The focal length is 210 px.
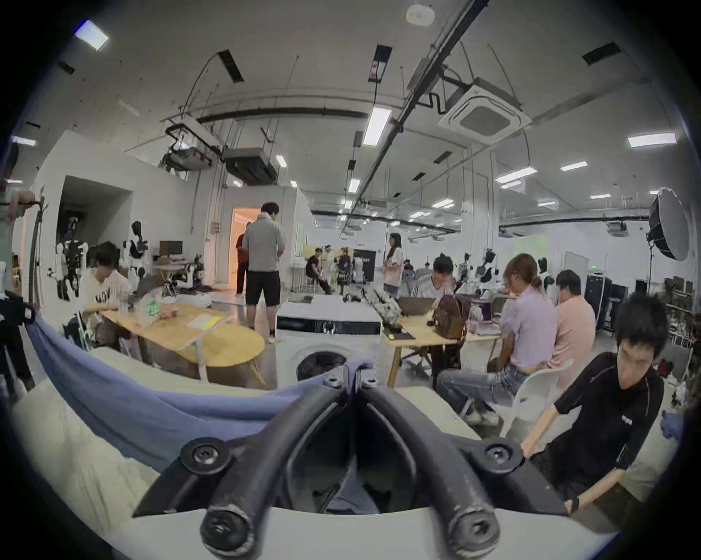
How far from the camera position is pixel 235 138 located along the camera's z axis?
4561mm

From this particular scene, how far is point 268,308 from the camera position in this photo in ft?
7.847

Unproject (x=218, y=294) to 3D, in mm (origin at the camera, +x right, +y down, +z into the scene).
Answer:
(-3098, 337, 4230)

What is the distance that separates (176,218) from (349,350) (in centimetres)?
580.4

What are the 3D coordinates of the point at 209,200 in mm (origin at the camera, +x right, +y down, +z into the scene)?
(-3876, -2197, 4566)

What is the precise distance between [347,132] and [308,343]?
662.2 cm

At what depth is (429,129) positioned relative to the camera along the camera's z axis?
4.609 m

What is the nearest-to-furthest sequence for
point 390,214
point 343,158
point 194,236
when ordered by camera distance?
point 194,236 < point 343,158 < point 390,214

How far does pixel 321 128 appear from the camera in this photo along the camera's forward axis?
17.148 feet

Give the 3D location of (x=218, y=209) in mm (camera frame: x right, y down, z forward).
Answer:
(-3852, -2058, 5037)

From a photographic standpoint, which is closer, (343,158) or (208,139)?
(208,139)

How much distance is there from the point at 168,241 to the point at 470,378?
5793 mm

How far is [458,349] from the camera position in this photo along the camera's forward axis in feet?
3.671

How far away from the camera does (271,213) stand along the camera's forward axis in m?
2.299

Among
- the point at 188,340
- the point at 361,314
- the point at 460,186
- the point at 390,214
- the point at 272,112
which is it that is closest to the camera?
the point at 188,340

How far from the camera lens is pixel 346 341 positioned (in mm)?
1091

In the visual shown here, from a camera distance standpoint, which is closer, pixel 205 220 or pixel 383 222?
pixel 205 220

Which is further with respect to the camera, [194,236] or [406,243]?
[406,243]

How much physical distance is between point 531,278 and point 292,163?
27.539 ft

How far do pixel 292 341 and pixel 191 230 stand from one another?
5604 mm

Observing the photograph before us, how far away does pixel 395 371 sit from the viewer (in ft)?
3.849

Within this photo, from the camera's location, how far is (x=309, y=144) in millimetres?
6160

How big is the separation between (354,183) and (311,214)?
2.267m
